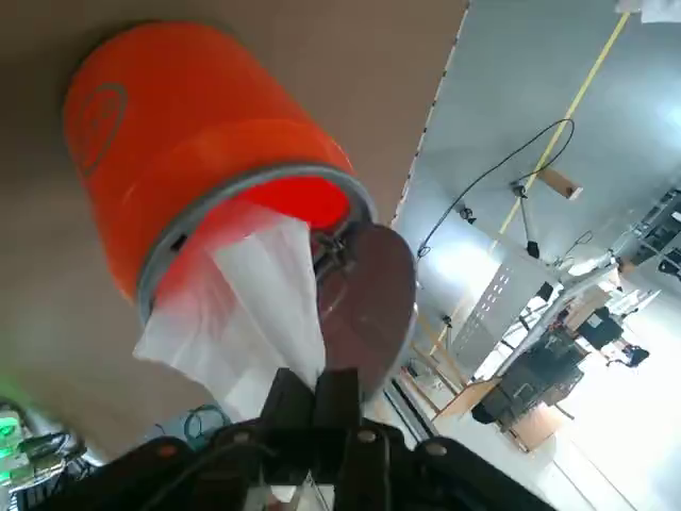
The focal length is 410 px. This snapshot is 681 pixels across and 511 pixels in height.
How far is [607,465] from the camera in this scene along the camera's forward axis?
143.39 inches

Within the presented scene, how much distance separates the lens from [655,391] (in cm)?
401.1

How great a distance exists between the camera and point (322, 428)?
10.8cm

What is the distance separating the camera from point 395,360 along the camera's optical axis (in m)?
0.217

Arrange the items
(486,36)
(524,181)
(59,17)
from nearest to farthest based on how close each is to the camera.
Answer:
(59,17), (486,36), (524,181)

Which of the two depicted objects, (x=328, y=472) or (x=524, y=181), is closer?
(x=328, y=472)

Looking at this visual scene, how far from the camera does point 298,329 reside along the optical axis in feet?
0.474

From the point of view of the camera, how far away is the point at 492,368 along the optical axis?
2903mm

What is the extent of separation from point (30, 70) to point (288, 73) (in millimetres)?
209

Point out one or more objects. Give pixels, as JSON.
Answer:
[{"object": "thin white tissue", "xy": [250, 309]}]

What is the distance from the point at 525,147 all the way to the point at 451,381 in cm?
172.2

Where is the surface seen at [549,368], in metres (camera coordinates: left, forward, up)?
(-1.193, 2.371, -0.632)

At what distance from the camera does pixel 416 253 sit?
239.7 centimetres

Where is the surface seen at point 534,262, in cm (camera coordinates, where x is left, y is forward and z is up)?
(-102.6, 220.4, -1.3)

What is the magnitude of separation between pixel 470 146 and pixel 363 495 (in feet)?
6.836

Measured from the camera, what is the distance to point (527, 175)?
246.3cm

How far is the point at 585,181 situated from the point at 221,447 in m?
3.463

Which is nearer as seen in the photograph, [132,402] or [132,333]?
[132,333]
